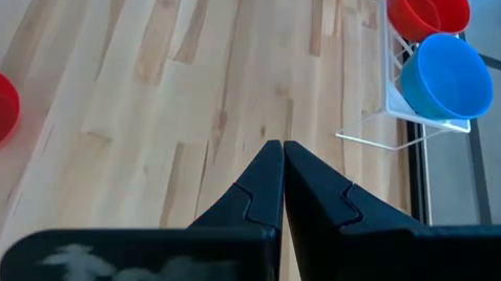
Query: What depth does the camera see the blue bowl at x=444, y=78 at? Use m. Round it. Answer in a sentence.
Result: The blue bowl at x=444, y=78 is at a depth of 0.49 m.
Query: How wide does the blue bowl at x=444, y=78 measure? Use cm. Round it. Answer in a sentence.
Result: Side to side, the width of the blue bowl at x=444, y=78 is about 12 cm.
